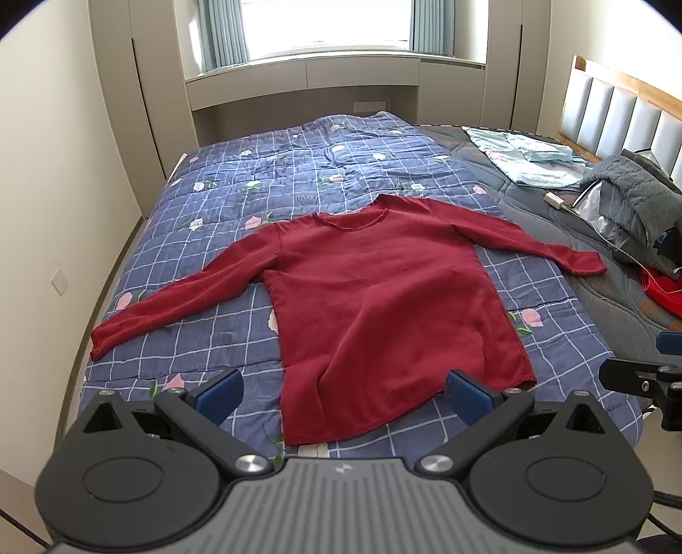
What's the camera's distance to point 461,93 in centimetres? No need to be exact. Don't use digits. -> one hundred sixty-six centimetres
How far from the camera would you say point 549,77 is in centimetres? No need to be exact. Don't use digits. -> one hundred fifty-four centimetres
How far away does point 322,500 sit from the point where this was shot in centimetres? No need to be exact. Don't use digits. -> five centimetres
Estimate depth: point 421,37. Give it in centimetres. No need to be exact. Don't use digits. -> one hundred sixty-nine centimetres
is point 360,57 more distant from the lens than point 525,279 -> yes
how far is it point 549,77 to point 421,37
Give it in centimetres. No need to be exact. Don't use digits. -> one hundred centimetres
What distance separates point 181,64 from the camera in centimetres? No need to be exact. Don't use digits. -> one hundred twenty-four centimetres
